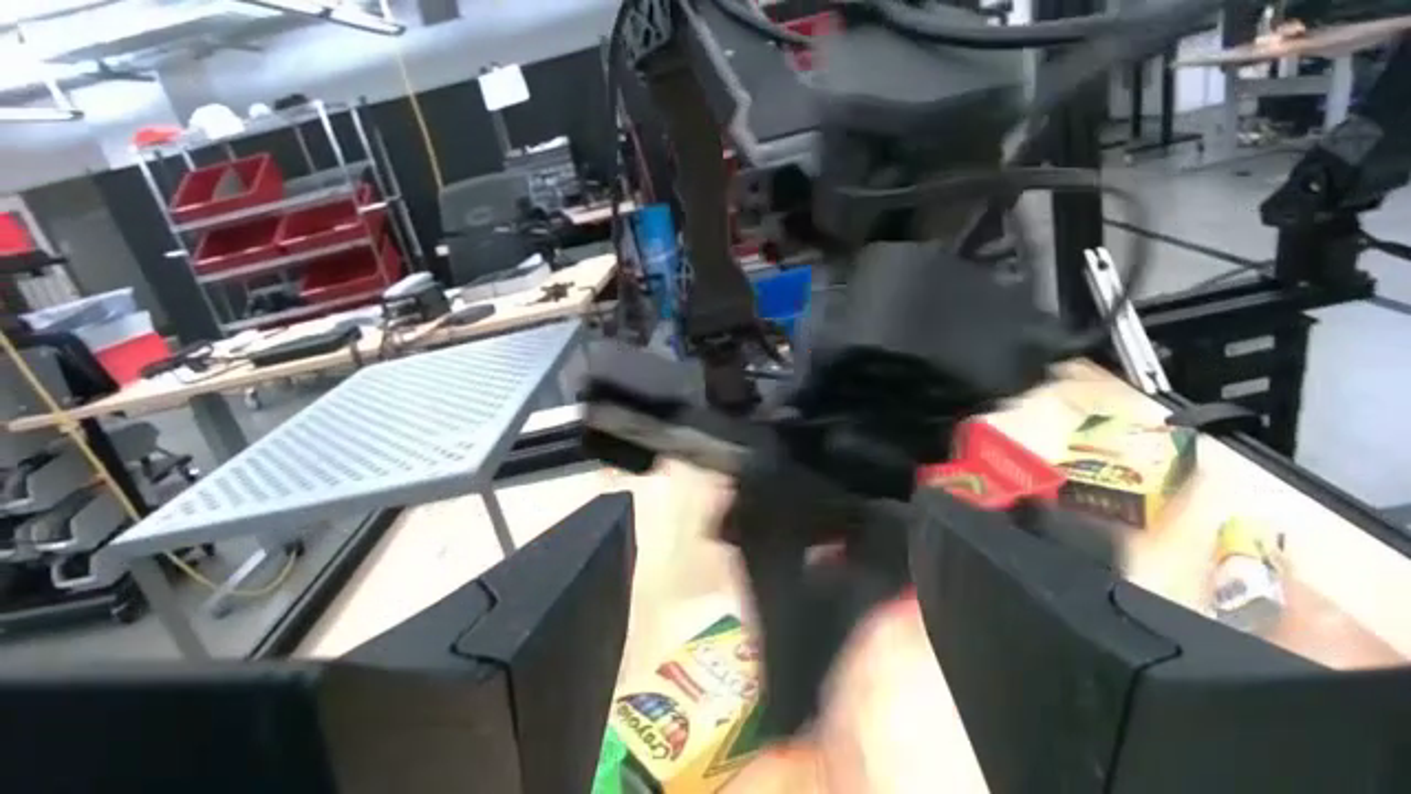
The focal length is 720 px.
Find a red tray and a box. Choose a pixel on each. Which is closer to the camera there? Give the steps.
Red tray: pixel (232, 186), depth ≈ 404.2 cm
Box: pixel (1129, 459), depth ≈ 48.4 cm
Depths: 48.4 < 404.2
Closer to the camera: box
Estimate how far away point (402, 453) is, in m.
0.445
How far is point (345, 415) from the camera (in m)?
0.559
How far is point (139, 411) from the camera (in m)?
2.014
